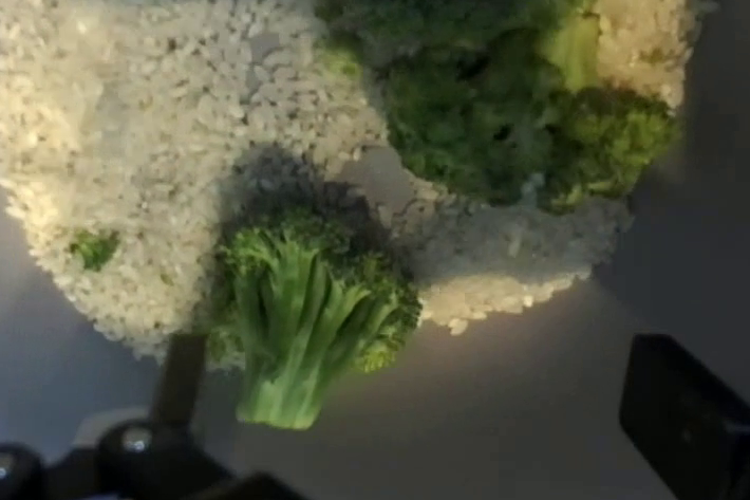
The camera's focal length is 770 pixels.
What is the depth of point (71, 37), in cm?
19.7
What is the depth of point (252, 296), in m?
0.215
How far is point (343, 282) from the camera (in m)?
0.205
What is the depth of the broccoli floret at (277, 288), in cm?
21.1
